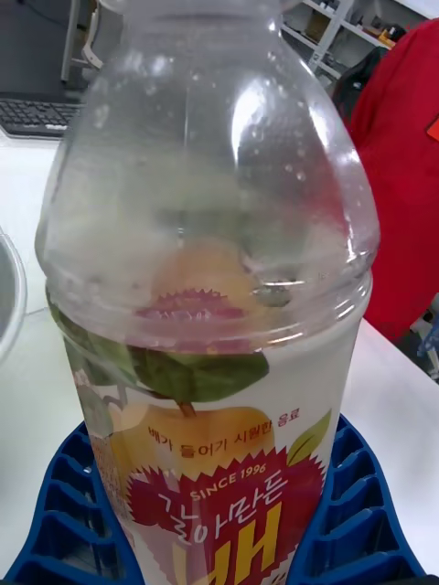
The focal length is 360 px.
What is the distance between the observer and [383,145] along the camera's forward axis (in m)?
0.720

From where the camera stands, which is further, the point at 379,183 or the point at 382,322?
the point at 382,322

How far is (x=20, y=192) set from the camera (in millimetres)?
592

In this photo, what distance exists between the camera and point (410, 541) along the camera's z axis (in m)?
0.452

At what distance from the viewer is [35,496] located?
32.1cm

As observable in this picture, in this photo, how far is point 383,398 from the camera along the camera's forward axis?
2.063 ft

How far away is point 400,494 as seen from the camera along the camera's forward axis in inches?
19.59

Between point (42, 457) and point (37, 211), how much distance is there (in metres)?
0.394

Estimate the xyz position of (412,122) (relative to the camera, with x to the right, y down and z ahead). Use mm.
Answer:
(371, -327, 678)

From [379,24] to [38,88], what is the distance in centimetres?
387.2

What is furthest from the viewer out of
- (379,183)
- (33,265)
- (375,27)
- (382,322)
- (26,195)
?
(375,27)

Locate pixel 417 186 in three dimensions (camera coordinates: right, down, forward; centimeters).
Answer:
(38.3, -20.7, 68.5)

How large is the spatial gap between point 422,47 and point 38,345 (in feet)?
2.712

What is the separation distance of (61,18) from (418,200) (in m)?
4.237

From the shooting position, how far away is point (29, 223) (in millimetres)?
554

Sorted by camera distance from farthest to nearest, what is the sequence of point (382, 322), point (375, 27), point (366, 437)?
point (375, 27) > point (382, 322) > point (366, 437)

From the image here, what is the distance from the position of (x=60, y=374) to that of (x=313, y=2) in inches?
210.66

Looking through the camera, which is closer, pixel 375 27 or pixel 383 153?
pixel 383 153

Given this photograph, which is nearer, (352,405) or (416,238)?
(352,405)

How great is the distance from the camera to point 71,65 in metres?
2.825

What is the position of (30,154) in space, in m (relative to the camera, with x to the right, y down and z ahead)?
(-0.356, -0.265, 0.677)

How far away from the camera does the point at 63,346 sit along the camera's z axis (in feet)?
1.425

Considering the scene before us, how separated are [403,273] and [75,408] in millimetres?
683
